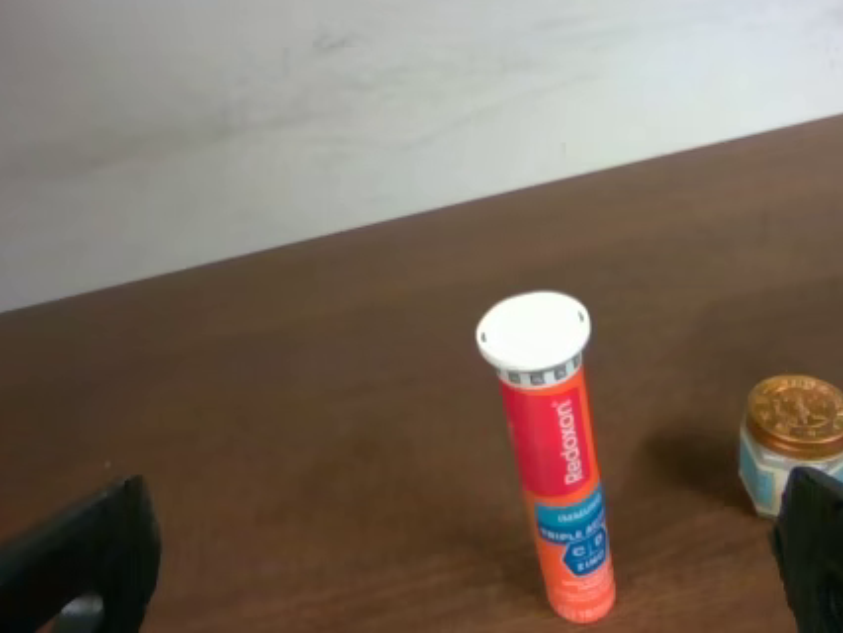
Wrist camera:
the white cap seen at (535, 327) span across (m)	0.032
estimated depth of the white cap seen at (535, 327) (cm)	18.2
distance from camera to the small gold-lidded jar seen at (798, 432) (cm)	24.0
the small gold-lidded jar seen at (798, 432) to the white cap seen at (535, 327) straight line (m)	0.127
